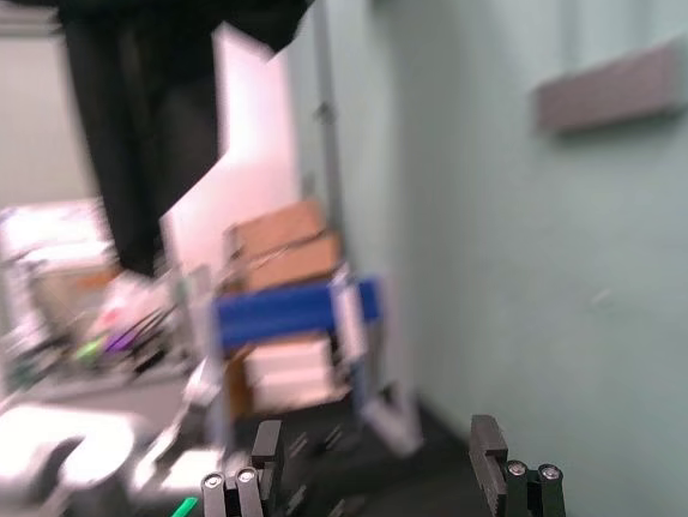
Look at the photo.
depth from camera for the spot at pixel (625, 254)
Use centimeters.
Answer: 75.2 centimetres
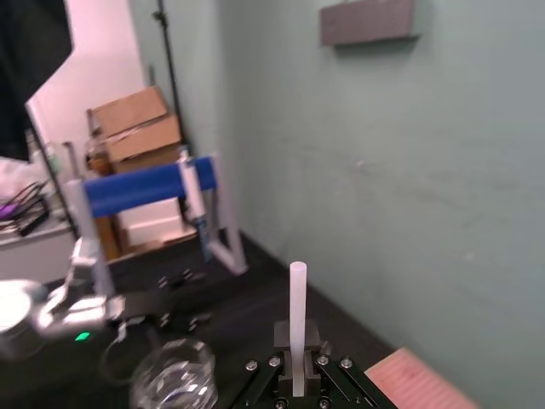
depth from camera for the spot at pixel (516, 218)
Use centimeters.
Answer: 60.3 centimetres
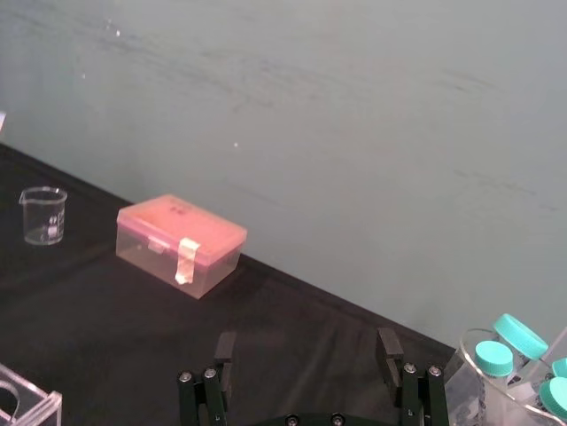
depth from camera for the spot at pixel (236, 55)
Use centimeters.
Answer: 66.3 centimetres
